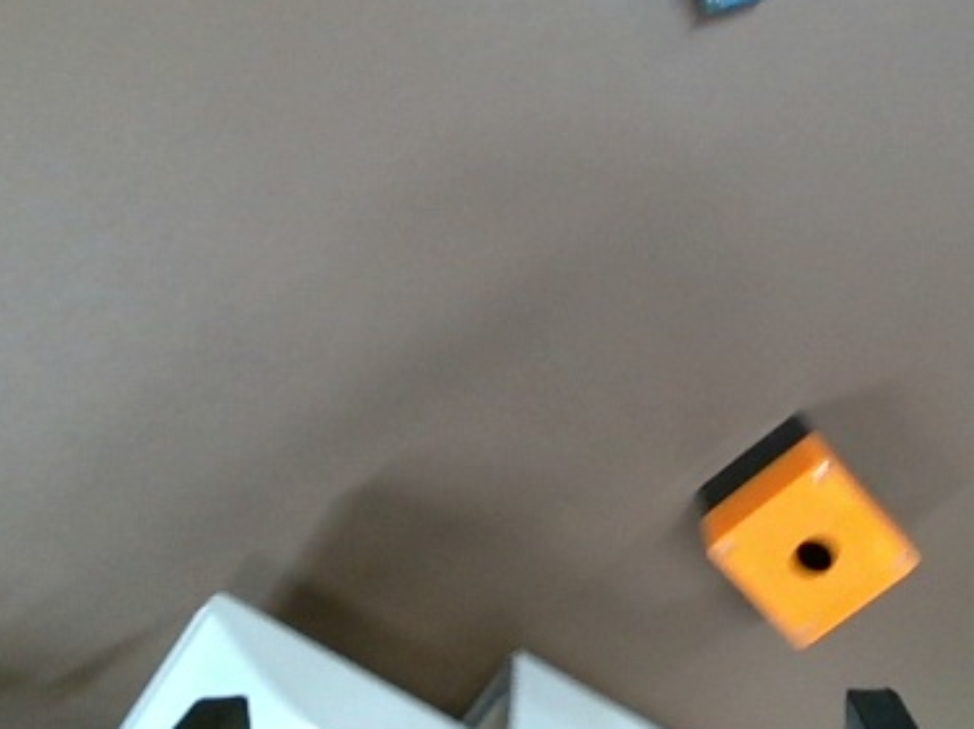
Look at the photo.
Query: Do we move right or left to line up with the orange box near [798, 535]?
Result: right
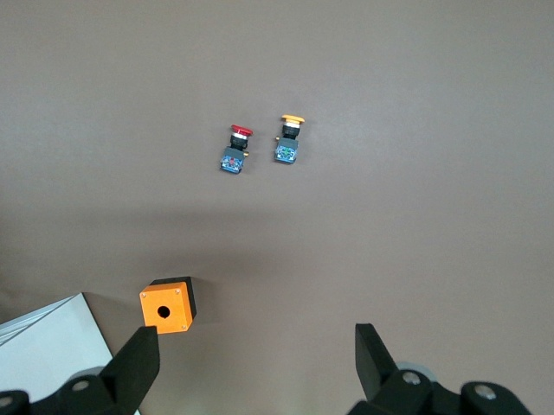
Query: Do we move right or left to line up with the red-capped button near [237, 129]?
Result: left
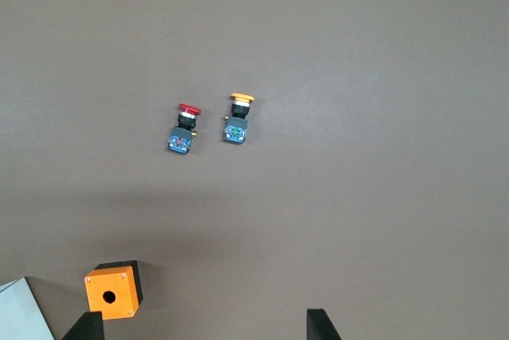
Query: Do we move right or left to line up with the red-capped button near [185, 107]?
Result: left
